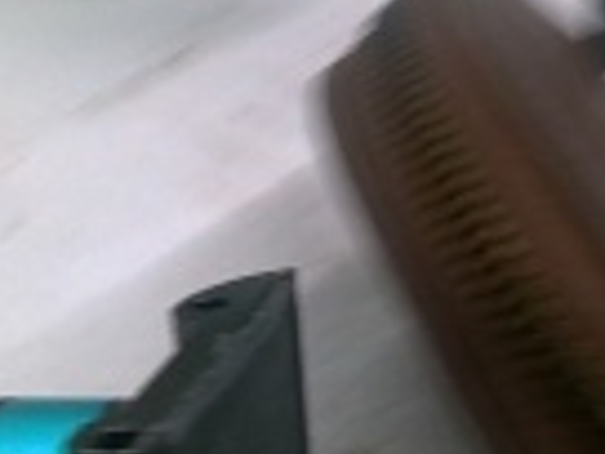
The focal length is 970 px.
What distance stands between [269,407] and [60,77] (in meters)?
0.113

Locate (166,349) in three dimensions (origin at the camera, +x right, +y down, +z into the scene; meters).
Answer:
(-0.020, 0.019, 0.152)

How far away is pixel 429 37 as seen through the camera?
141 millimetres

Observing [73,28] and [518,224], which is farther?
[73,28]

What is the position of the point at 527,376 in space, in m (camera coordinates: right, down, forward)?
(0.027, 0.018, 0.113)

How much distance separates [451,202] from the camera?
12.5 centimetres

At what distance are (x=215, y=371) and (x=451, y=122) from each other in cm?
6.0

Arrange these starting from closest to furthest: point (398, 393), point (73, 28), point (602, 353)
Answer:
point (602, 353) < point (398, 393) < point (73, 28)

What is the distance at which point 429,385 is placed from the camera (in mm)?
154

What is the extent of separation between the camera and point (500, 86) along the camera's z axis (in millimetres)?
133

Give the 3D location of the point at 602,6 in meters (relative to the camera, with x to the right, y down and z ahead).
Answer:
(0.049, -0.037, 0.157)

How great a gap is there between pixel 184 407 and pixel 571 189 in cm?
6.4

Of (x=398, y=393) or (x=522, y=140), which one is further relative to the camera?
(x=398, y=393)

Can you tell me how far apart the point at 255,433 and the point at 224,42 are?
130mm

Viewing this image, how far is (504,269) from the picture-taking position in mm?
117

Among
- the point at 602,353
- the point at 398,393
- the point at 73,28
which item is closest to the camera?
the point at 602,353

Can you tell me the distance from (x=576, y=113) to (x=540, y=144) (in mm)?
16

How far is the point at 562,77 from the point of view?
0.147 metres

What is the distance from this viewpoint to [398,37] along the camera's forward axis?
5.68 inches

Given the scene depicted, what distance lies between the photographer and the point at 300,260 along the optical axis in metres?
0.169

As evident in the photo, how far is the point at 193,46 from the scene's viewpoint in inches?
7.99

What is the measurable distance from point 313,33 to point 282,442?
0.133m
